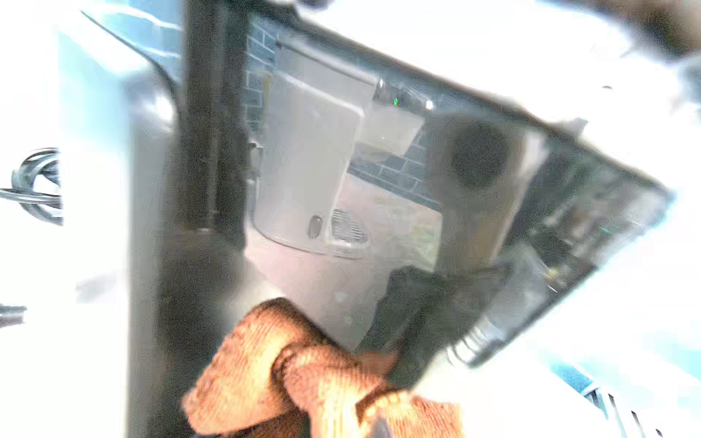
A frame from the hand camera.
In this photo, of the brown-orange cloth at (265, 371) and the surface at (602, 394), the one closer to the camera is the brown-orange cloth at (265, 371).
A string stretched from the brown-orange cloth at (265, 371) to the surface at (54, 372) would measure 18.1cm.
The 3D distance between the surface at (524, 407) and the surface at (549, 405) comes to 5.3cm.
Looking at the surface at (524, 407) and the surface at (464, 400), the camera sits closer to the surface at (464, 400).
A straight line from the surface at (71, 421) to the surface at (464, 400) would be 20.6cm long.
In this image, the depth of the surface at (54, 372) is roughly 15.1cm.
